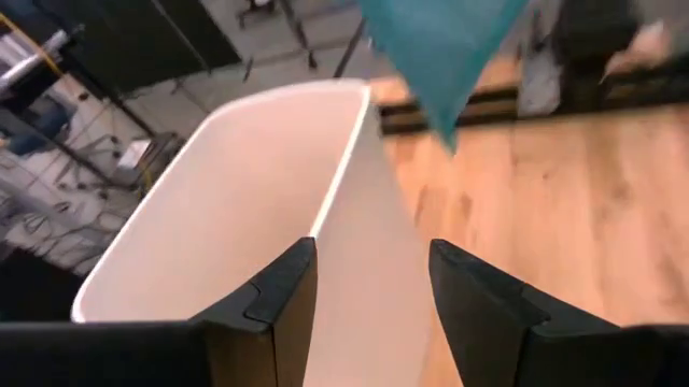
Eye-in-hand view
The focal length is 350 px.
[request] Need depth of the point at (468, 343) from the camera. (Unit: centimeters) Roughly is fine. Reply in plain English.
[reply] The camera's distance to the point at (468, 343) comes out to 8 cm.
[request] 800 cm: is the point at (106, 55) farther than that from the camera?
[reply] nope
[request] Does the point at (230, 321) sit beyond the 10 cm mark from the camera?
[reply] nope
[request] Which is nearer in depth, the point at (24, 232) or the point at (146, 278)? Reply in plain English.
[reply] Measured from the camera, the closer of the point at (24, 232) and the point at (146, 278) is the point at (146, 278).
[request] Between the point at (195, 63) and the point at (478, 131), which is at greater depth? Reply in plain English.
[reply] Of the point at (195, 63) and the point at (478, 131), the one sitting further away is the point at (195, 63).
